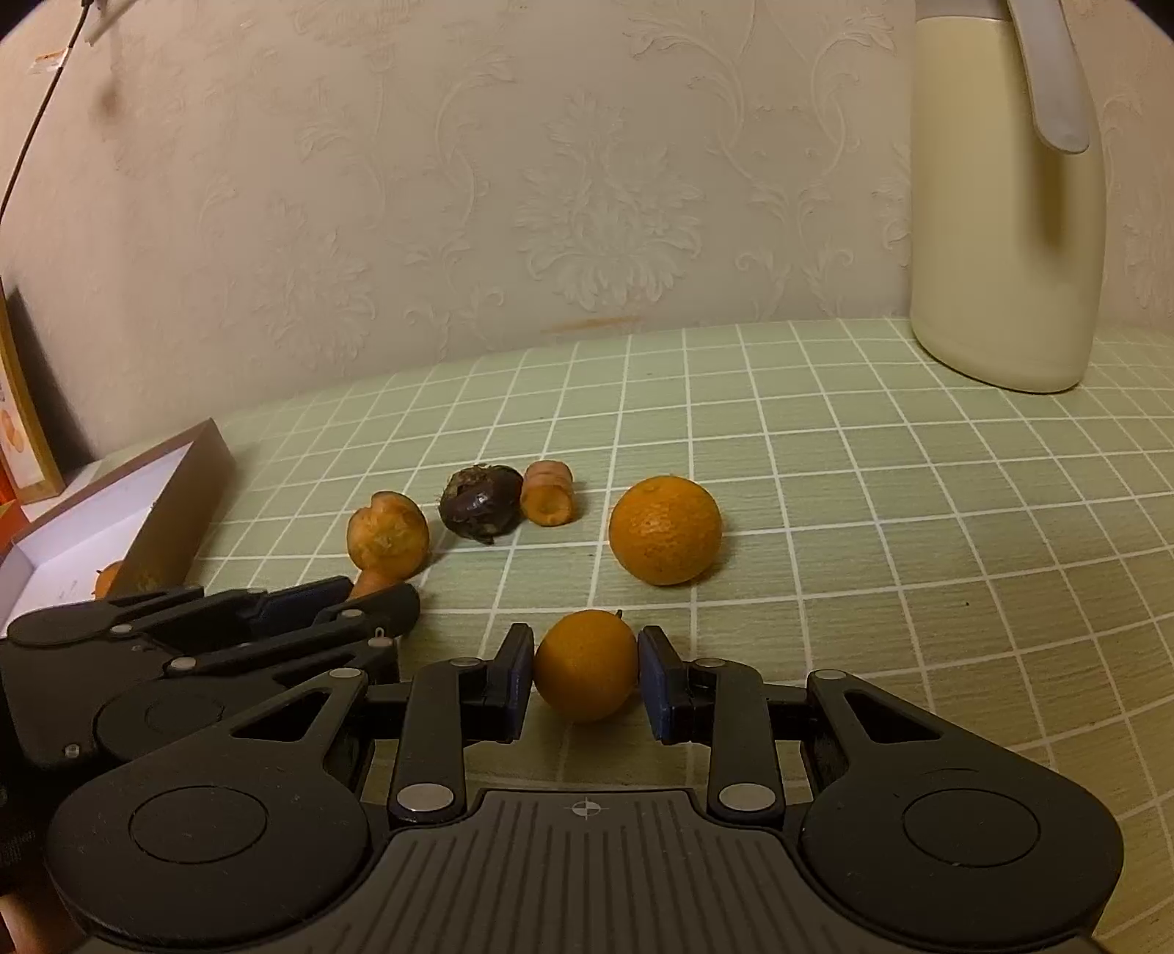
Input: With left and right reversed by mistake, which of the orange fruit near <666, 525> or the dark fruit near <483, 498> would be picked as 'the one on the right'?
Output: the dark fruit
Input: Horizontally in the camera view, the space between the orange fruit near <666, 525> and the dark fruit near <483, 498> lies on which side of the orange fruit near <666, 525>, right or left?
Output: left
